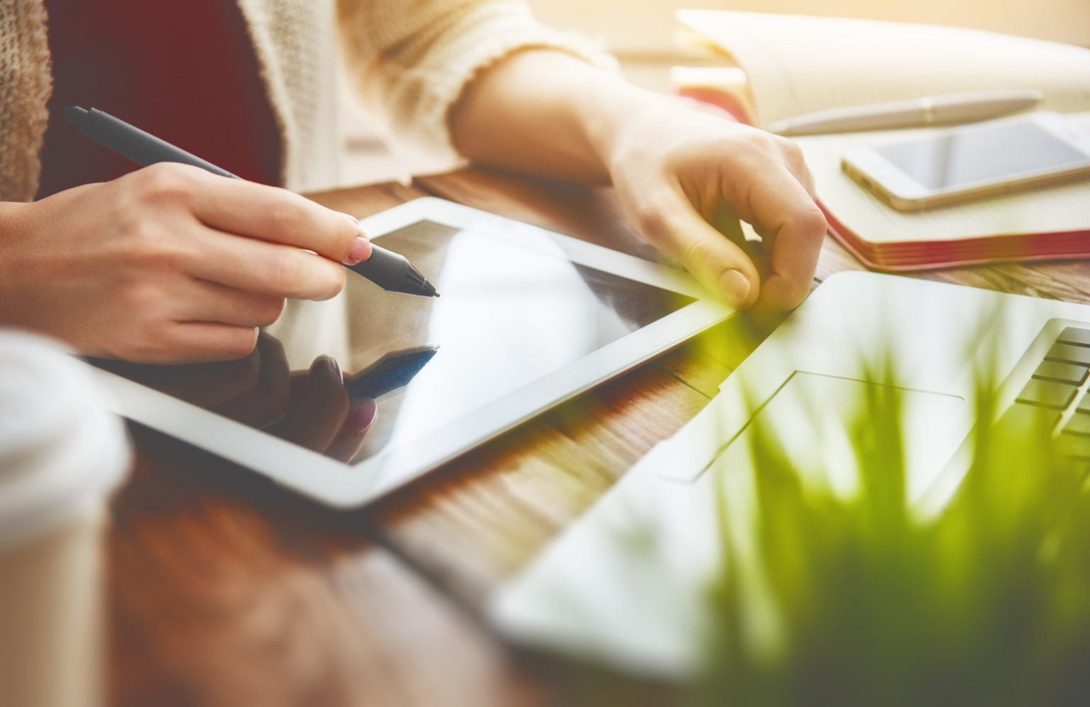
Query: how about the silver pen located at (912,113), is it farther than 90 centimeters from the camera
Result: No.
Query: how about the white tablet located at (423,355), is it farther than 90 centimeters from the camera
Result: No.
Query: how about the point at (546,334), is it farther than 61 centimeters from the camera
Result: No.
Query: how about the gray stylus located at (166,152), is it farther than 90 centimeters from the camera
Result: No.
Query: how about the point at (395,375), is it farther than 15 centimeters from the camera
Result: Yes.
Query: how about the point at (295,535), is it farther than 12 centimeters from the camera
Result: Yes.
